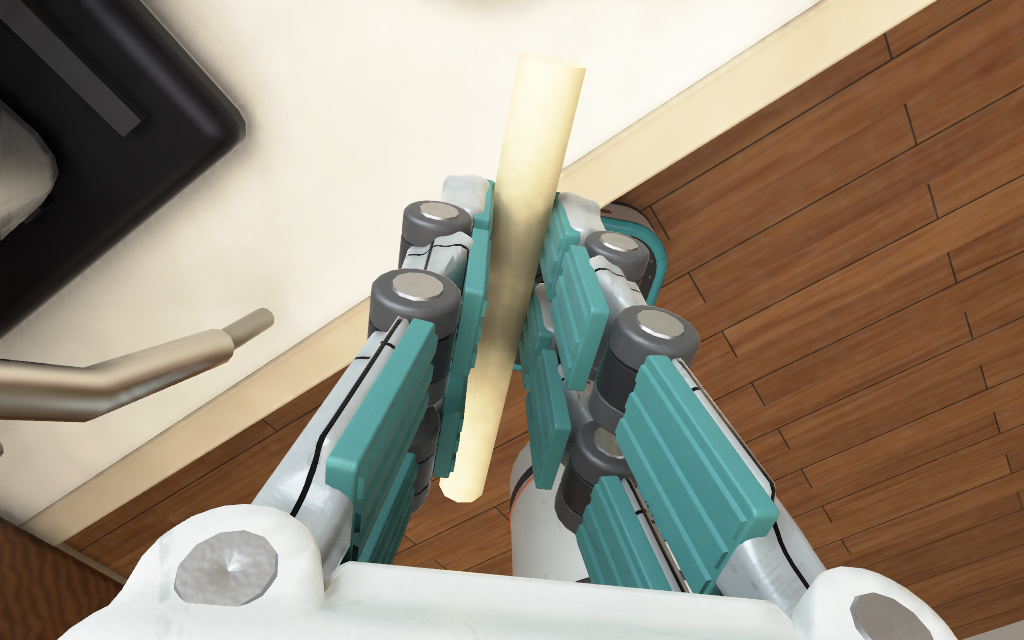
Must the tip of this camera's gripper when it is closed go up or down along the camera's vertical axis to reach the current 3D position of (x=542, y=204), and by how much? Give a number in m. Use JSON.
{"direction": "up", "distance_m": 0.022}

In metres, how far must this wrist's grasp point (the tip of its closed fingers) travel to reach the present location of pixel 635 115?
0.38

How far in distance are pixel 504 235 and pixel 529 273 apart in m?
0.01

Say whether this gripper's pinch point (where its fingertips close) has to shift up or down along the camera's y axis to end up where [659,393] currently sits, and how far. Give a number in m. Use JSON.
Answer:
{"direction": "down", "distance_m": 0.017}

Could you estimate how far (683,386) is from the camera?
3.42 inches

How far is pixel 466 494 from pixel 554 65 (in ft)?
0.45

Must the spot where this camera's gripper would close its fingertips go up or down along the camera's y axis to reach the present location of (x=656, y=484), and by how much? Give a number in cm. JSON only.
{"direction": "down", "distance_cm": 3.1}

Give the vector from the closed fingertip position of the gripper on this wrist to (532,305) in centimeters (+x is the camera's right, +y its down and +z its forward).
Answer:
(0.7, 0.2, 1.1)

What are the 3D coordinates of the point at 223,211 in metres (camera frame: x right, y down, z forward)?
(-0.256, -0.096, 0.512)

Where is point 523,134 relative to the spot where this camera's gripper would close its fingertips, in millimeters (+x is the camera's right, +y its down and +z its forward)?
(4, -37, -16)

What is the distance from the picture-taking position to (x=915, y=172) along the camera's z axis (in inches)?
58.54

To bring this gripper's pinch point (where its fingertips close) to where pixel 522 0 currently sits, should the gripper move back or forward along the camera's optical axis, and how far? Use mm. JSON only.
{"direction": "forward", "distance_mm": 283}

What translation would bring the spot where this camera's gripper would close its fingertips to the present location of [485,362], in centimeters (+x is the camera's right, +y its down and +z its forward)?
(-0.7, 1.8, 1.7)

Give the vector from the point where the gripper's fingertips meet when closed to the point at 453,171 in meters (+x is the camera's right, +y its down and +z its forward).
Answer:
(-0.050, -0.123, 0.350)

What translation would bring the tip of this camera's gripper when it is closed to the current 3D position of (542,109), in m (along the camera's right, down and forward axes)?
(0.008, -0.041, -0.020)

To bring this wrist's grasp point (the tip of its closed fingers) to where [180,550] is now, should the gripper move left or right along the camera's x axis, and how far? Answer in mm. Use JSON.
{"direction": "left", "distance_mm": 27}

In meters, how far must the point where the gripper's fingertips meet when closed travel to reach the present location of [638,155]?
0.38

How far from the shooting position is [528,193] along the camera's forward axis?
139 mm

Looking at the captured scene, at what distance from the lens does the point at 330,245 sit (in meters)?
0.53
